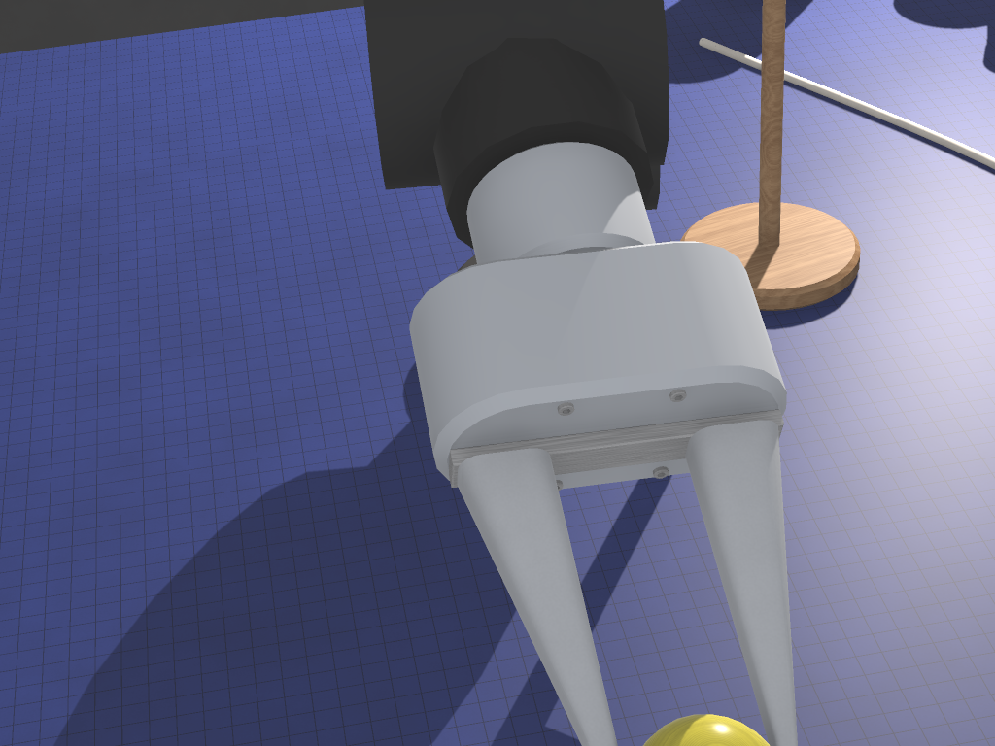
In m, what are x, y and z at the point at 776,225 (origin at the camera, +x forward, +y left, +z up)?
(1.026, -0.157, 0.083)

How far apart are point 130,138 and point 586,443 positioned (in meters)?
0.76

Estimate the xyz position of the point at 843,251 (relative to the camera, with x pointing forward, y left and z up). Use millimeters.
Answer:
(1027, -195, 69)

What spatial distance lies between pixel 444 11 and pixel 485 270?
10.4 centimetres

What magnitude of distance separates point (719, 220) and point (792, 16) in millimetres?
320

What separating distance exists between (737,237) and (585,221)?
1.610 ft

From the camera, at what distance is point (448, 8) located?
60.9 cm

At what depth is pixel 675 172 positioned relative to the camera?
114.3cm

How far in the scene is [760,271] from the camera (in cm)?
101.5

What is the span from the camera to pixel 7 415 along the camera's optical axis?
0.97 m

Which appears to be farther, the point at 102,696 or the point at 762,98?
the point at 762,98

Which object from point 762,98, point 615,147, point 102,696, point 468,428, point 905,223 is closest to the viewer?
point 468,428

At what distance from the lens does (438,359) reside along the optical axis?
551 mm

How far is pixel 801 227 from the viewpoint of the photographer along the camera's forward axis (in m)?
1.05

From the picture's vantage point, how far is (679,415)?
55.2cm

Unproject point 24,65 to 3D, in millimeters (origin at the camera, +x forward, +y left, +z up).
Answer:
(1341, 347, 226)

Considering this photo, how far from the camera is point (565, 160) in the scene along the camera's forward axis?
584 millimetres

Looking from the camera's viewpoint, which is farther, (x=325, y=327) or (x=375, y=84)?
(x=325, y=327)

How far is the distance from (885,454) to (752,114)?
1.220ft

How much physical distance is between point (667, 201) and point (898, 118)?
174 mm

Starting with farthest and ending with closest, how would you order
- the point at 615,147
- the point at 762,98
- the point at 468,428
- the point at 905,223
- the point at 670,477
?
the point at 905,223 → the point at 762,98 → the point at 670,477 → the point at 615,147 → the point at 468,428

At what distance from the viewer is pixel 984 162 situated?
1.12 m
